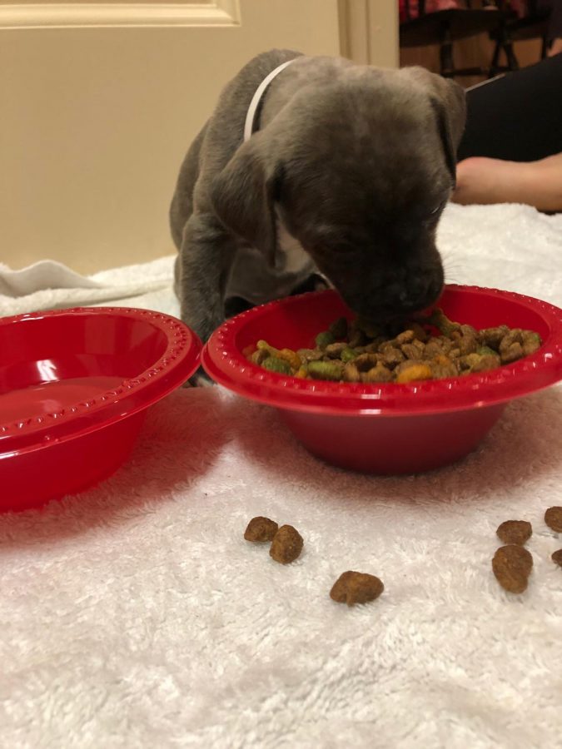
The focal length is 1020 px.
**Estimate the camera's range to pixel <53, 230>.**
25.0 inches.

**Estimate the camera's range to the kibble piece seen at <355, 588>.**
12.1 inches.

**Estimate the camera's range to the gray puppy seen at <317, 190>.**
15.3 inches.

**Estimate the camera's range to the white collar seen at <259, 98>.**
17.8 inches.

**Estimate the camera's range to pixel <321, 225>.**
15.4 inches.

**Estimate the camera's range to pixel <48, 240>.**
25.1 inches.

